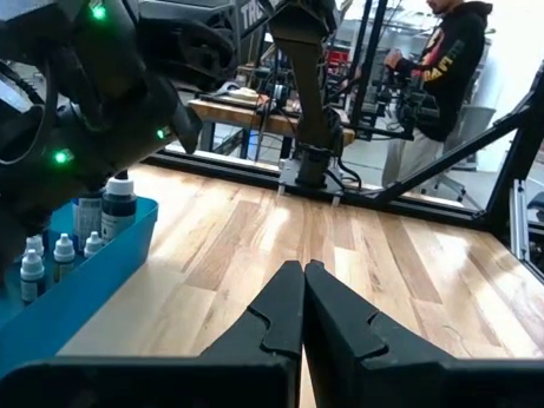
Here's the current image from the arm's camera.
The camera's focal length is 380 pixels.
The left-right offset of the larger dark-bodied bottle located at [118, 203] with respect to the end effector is 177 millimetres left.
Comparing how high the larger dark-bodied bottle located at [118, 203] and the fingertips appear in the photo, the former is higher.
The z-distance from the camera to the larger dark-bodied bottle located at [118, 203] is 412 millimetres.
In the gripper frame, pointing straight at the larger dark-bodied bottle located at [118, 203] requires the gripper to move down.
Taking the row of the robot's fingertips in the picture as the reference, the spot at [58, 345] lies below it.
